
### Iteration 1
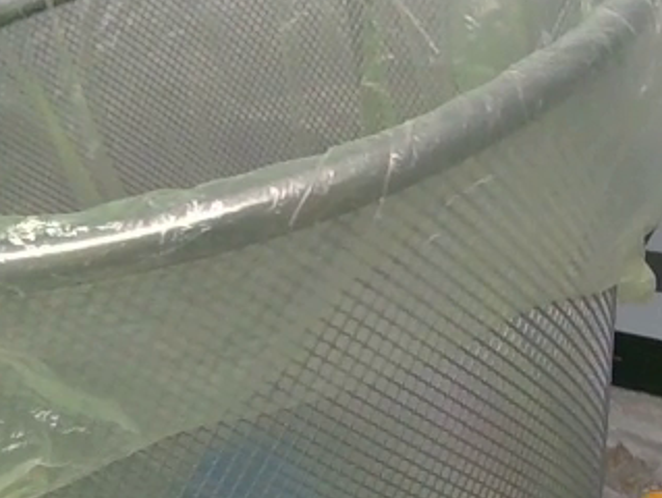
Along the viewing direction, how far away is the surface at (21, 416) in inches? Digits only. 5.8

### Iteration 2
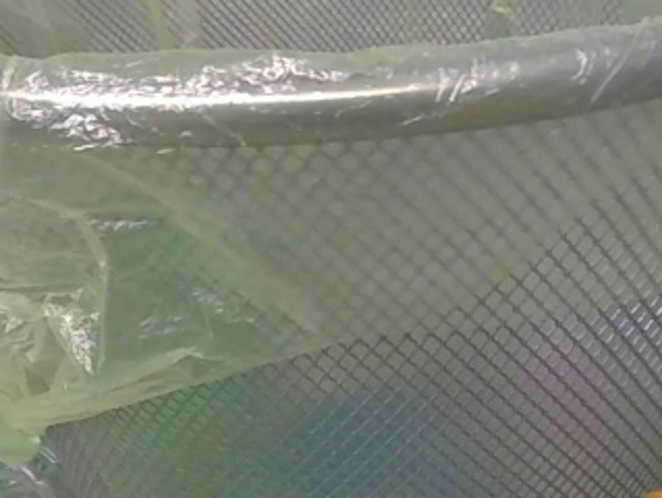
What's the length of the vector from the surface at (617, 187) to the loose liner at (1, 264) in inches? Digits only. 4.0

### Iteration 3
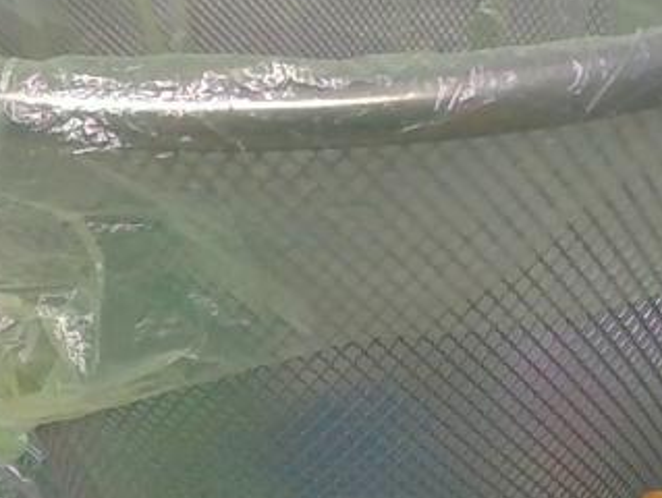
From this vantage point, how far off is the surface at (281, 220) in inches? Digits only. 4.7
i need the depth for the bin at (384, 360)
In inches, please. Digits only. 5.7
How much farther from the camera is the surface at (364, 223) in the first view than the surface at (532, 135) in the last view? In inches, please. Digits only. 0.8
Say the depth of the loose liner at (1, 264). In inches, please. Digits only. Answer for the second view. 5.4
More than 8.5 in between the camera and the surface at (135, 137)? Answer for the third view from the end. Yes
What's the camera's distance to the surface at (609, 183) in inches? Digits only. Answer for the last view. 4.9
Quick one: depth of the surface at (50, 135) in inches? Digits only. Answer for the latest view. 4.5
